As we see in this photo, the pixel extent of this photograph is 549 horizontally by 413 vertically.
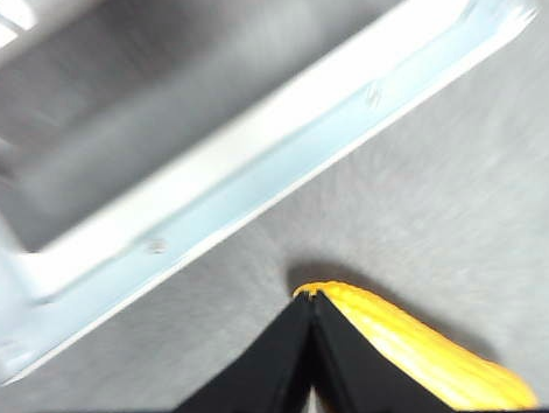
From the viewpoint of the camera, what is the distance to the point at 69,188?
0.289 metres

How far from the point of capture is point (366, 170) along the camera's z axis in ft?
0.956

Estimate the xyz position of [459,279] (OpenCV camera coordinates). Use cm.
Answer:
(10.3, 4.1, 28.8)

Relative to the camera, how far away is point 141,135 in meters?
0.291

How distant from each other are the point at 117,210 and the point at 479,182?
19.3cm

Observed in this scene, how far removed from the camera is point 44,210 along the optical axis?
0.288 meters

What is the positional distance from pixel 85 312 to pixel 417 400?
0.617ft

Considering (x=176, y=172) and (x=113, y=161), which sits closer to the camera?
(x=176, y=172)

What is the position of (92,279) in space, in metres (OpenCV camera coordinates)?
(-0.079, 0.032, 0.237)

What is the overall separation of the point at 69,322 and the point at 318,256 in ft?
0.412

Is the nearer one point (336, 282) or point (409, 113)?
point (336, 282)

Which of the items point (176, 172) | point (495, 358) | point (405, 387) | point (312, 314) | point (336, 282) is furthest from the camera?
point (495, 358)

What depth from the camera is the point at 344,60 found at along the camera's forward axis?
24.6 cm

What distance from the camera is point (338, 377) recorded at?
87 millimetres

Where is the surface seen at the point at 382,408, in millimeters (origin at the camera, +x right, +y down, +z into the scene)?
(16, 29, 76)

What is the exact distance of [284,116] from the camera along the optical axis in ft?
0.799

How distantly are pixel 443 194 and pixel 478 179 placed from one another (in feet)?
0.073

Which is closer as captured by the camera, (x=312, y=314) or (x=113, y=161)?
(x=312, y=314)

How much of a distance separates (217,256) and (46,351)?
0.092 metres

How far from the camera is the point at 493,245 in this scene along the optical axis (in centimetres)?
29.0

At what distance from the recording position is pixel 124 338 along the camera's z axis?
0.285 metres

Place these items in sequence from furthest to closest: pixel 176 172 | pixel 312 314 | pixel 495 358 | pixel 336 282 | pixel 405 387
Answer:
pixel 495 358 → pixel 336 282 → pixel 176 172 → pixel 312 314 → pixel 405 387

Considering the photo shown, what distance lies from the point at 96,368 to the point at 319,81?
18.6cm
